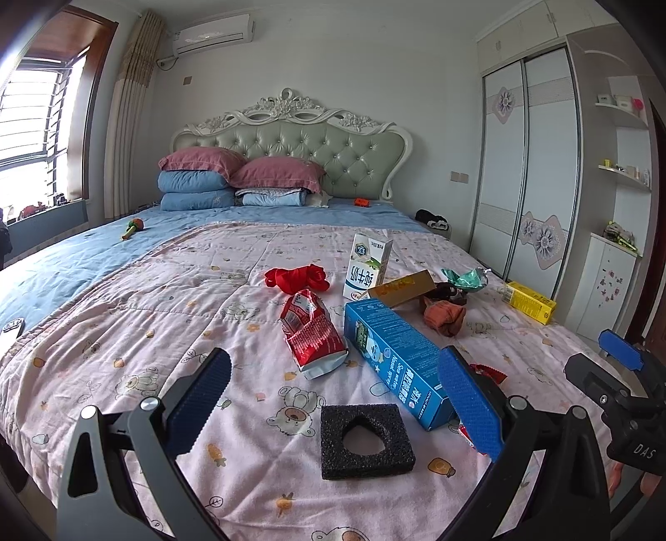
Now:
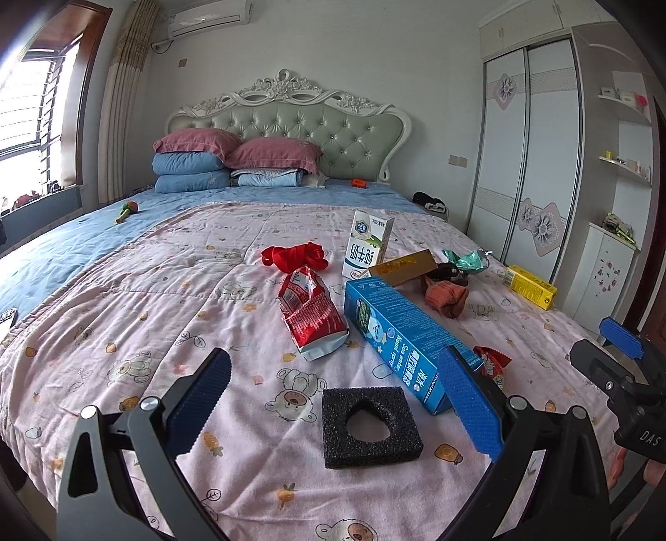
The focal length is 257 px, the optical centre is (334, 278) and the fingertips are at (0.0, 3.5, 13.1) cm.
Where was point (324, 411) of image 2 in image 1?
[322, 426]
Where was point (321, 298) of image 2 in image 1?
[322, 320]
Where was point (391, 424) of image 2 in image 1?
[386, 439]
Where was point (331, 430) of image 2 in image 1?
[328, 443]
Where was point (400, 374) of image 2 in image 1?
[396, 392]
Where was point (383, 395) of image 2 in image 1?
[378, 411]
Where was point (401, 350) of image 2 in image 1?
[397, 369]
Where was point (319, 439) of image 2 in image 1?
[317, 452]
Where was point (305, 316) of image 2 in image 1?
[306, 337]
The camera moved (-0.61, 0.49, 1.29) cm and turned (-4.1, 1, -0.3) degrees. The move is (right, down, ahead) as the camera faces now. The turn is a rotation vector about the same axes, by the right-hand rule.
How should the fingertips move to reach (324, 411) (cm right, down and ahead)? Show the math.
Same point in image 1: (322, 426)
Lens distortion: too large to triangulate
Depth by eye ≈ 17.2 cm
Right of the camera ≈ -0.8 cm
Down from the camera ≈ 9.8 cm
Offset = (right, down, depth) - fingertips = (-0.8, 9.8, 17.2) - (0.0, 3.5, 13.1) = (-0.8, 6.3, 4.1) cm
Between the fingers? no
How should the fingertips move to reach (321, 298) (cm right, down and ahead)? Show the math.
Same point in image 1: (322, 320)
Lens distortion: small
Corrected for the turn = (322, 320) rotated by (4.1, -1, 0.3) degrees = (317, 301)
Shift in x = 317 - 321 = -4 px, too small to triangulate
Depth by eye ≈ 28.0 cm
Right of the camera = (x - centre x) · depth / focal length = (321 - 334) · 28.0 / 257 = -1.4 cm
Down from the camera = (y - centre y) · depth / focal length = (298 - 278) · 28.0 / 257 = 2.2 cm
Offset = (right, down, depth) - fingertips = (-1.4, 2.2, 28.0) - (0.0, 3.5, 13.1) = (-1.4, -1.3, 14.9) cm
Between the fingers? no
